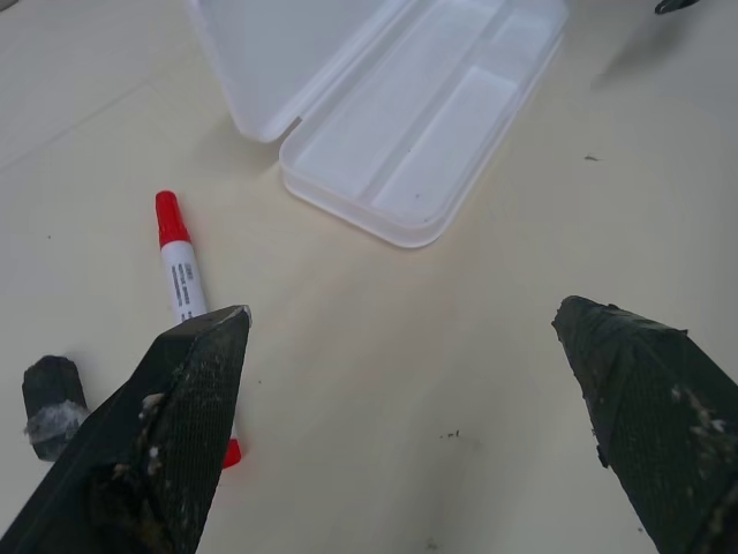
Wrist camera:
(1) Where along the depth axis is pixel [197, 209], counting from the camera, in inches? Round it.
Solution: 9 in
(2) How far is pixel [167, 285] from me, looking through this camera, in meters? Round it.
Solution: 0.21 m
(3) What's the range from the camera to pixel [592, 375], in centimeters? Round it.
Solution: 9 cm
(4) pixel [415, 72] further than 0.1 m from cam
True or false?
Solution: True
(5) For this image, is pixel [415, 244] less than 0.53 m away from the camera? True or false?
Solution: True
